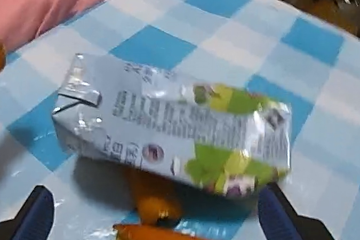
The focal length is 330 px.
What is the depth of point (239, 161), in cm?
17.3
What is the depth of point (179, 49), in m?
0.30
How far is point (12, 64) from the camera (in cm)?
28.5
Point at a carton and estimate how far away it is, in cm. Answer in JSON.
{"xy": [178, 131], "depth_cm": 17.7}
